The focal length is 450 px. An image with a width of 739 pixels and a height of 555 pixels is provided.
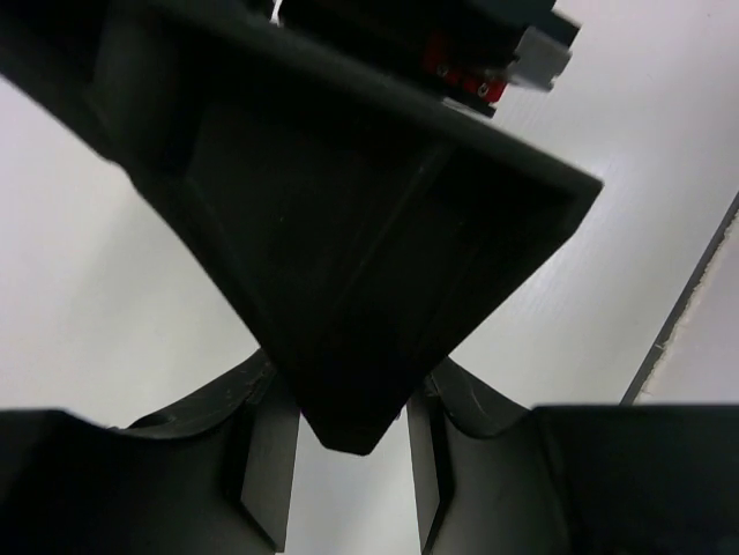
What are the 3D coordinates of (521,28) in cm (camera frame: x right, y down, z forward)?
(2.3, -3.9, 7.1)

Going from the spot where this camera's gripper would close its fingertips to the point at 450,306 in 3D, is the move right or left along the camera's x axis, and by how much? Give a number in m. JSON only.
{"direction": "right", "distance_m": 0.021}

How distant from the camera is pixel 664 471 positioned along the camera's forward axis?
3.1cm

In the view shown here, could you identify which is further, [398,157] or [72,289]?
[72,289]

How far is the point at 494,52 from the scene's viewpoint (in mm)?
77

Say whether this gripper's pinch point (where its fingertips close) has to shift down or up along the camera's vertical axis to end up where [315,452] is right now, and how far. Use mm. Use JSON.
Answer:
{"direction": "down", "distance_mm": 104}

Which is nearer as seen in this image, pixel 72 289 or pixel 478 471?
pixel 478 471

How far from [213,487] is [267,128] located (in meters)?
0.052

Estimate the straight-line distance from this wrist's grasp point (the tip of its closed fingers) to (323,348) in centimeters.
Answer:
6.2

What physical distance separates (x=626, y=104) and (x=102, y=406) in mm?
422

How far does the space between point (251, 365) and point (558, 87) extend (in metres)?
0.304

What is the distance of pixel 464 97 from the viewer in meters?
0.094

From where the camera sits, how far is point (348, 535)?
0.323 metres

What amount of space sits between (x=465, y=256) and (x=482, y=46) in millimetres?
38

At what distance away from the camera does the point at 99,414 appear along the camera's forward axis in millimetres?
308

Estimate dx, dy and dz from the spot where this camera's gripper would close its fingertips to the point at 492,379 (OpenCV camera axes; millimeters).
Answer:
(91, 54, 173)

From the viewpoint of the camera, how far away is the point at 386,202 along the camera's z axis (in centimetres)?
7.1

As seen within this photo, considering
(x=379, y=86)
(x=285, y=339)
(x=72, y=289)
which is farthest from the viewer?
(x=72, y=289)

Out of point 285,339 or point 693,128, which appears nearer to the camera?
point 285,339

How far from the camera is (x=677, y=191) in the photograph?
0.323 m

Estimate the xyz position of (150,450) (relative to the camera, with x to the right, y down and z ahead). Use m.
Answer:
(-0.023, 0.018, 0.047)

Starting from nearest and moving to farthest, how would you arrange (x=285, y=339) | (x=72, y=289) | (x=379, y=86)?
(x=379, y=86), (x=285, y=339), (x=72, y=289)

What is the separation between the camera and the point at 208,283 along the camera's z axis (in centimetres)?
30.7

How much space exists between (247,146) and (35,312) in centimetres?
31.9

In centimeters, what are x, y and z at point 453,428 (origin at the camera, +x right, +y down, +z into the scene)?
(1.1, 2.2, 6.5)

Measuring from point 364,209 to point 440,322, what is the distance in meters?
0.026

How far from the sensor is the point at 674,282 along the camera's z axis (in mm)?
326
